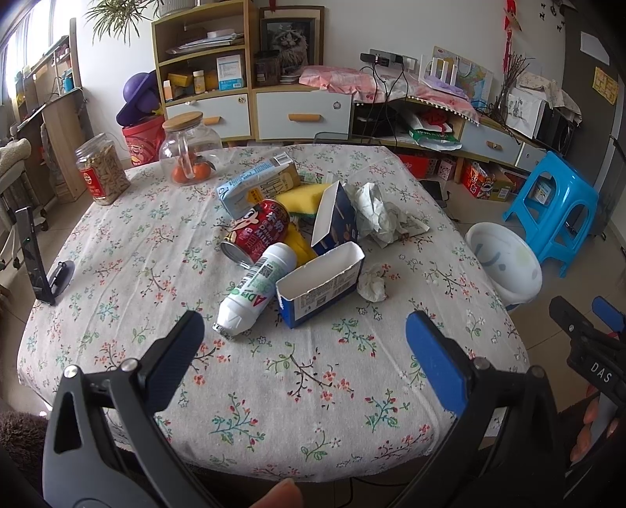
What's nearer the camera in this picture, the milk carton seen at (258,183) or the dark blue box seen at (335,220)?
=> the dark blue box
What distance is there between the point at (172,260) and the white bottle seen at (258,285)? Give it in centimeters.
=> approximately 14.7 cm
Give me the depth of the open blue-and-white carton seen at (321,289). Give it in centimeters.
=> approximately 20.9 cm
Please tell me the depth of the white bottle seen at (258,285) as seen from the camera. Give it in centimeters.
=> approximately 22.7 cm
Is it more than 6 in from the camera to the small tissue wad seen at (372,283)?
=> yes
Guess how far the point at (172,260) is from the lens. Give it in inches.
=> approximately 11.4 in
